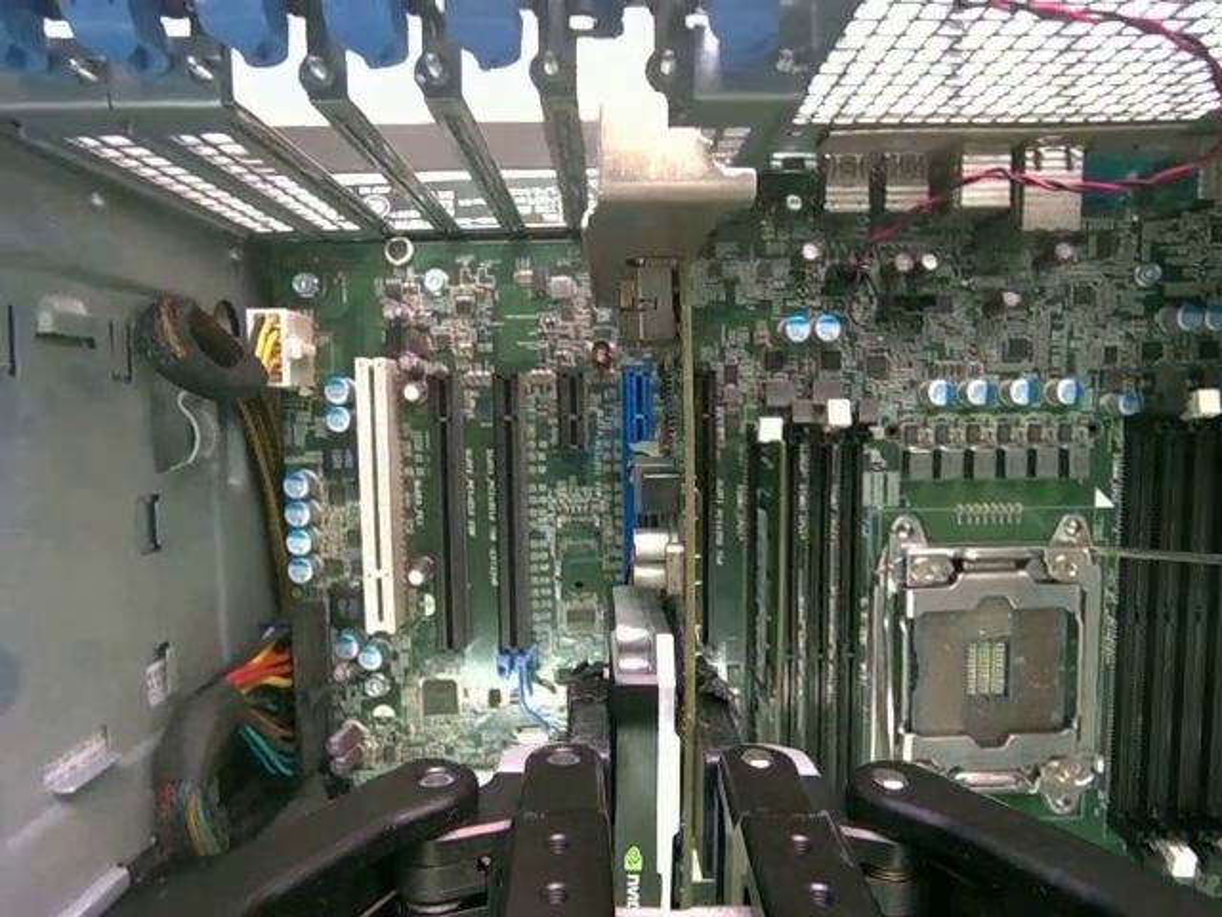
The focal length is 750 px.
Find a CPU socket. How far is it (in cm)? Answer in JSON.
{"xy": [999, 635], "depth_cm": 24.7}
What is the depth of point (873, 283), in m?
0.237
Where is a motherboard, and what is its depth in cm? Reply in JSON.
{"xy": [927, 402], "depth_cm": 23.8}
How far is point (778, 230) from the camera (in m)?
0.238
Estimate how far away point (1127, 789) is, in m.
0.252
